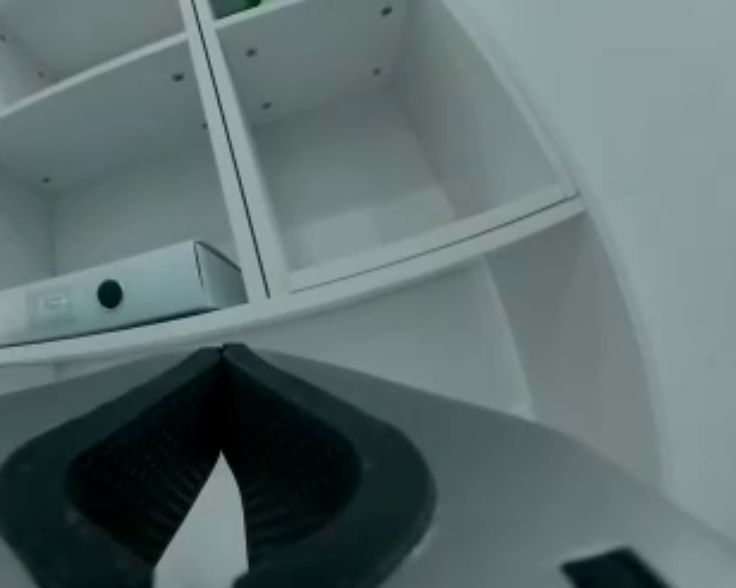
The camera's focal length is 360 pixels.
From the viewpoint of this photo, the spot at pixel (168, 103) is 38.9 cm away.
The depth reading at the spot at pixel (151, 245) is 49.7 cm.
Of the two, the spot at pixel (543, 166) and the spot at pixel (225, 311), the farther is the spot at pixel (543, 166).
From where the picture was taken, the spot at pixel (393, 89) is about 55.7 cm away.
